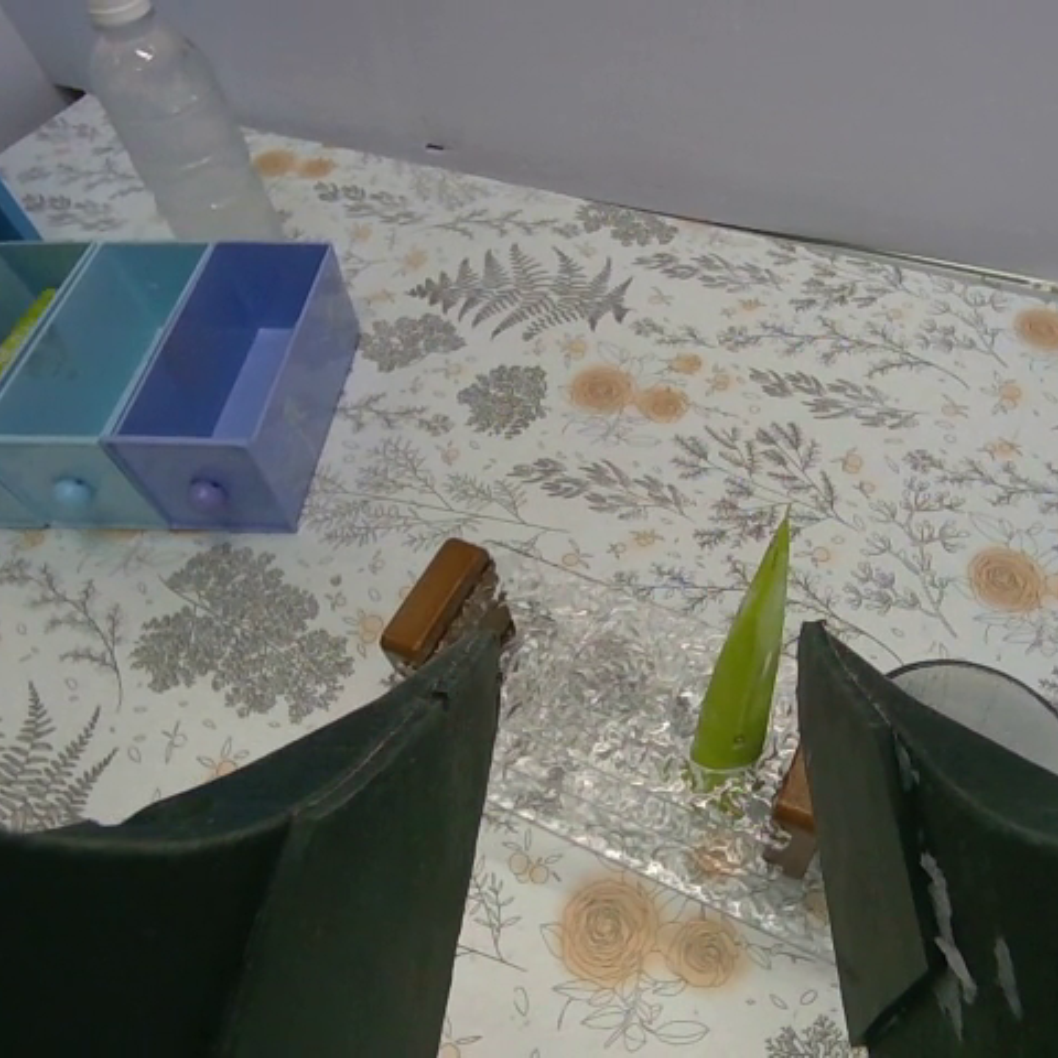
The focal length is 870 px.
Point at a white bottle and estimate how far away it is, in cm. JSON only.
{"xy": [153, 82], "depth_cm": 46.8}
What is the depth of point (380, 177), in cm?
68.7
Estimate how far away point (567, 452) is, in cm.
51.4
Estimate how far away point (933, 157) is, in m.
0.57
